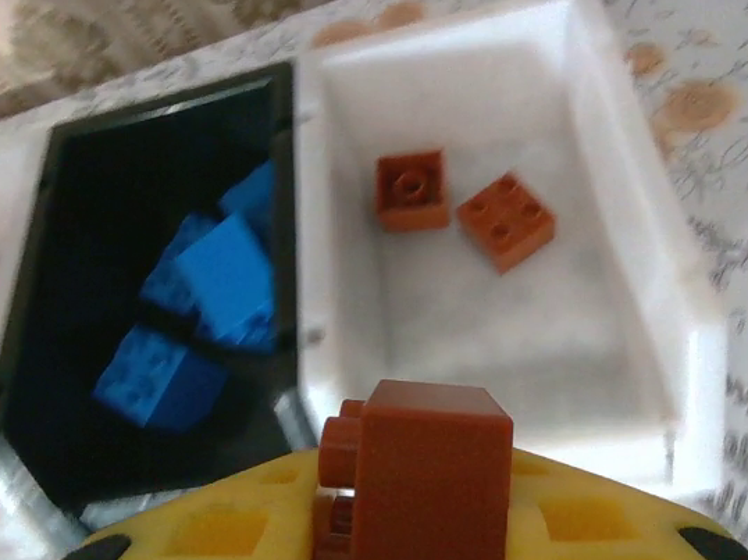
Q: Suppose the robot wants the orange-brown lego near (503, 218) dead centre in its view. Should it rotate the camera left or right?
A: right
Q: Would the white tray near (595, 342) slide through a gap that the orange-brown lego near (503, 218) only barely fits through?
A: no
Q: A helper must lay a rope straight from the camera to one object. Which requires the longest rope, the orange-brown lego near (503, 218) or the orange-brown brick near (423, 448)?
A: the orange-brown lego
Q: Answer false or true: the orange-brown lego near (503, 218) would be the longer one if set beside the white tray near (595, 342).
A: false
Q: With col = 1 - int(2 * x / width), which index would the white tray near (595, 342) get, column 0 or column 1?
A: column 0
